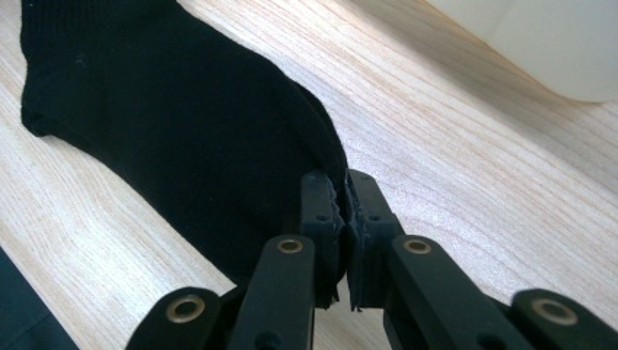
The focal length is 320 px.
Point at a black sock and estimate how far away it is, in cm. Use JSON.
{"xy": [182, 110], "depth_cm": 14.7}
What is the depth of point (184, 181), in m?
0.137
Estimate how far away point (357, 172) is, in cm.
10.8
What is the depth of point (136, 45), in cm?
16.0
